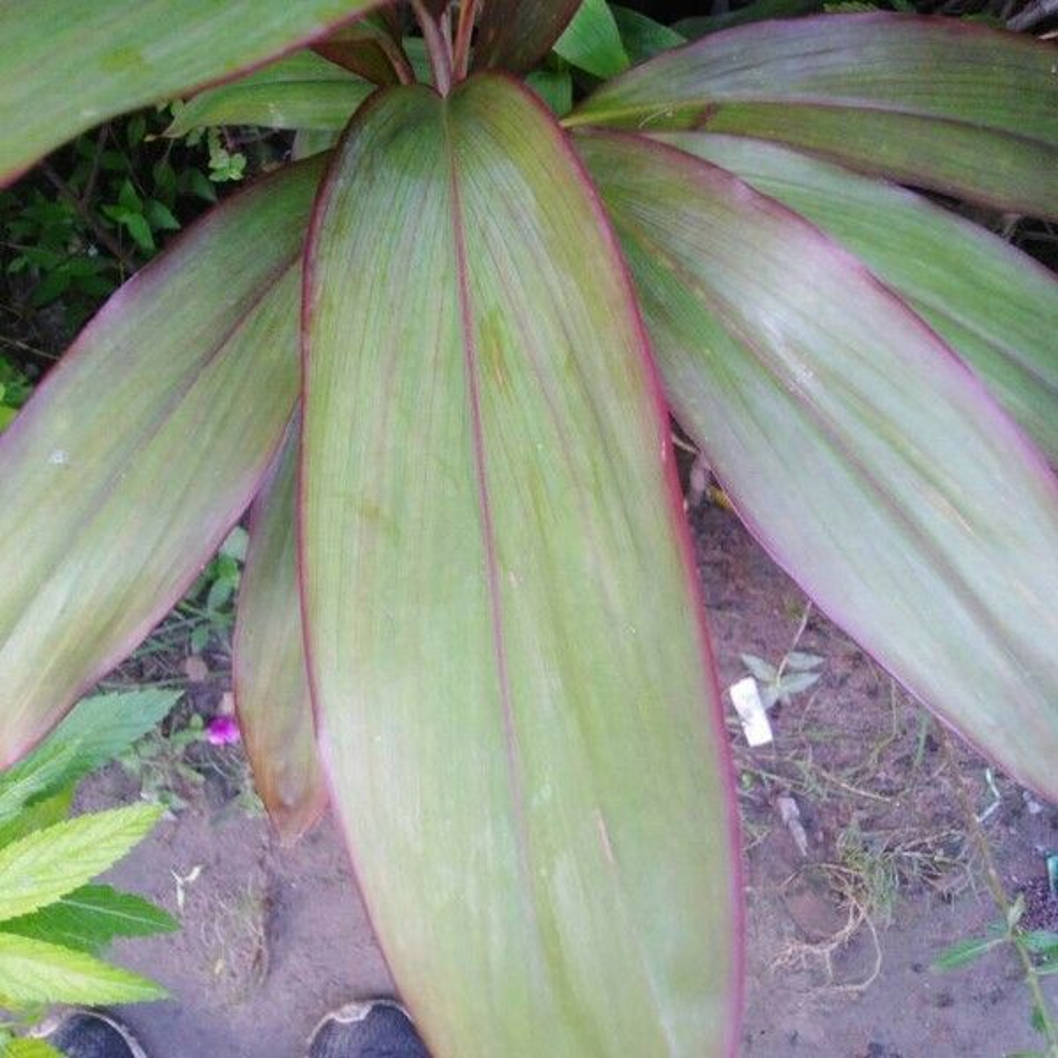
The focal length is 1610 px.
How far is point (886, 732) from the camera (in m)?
1.17
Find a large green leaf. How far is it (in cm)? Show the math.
Position in the image: (275, 660)
Edges: (286, 836), (293, 427)
Span in pixels = √((293 − 286)² + (836 − 427)²) = 409 px
True span ≈ 23.0 cm
Distance from the camera = focal length × true span / span in pixels = 1610 × 23.0 / 409 = 90.5 cm
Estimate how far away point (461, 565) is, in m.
0.70
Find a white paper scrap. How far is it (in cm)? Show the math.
Position in the image: (752, 711)
Edges: (741, 679), (762, 745)
Span in pixels = √((762 − 741)² + (745 − 679)²) = 69 px
True span ≈ 5.0 cm
Distance from the camera = focal length × true span / span in pixels = 1610 × 5.0 / 69 = 116.7 cm
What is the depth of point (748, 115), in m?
0.86
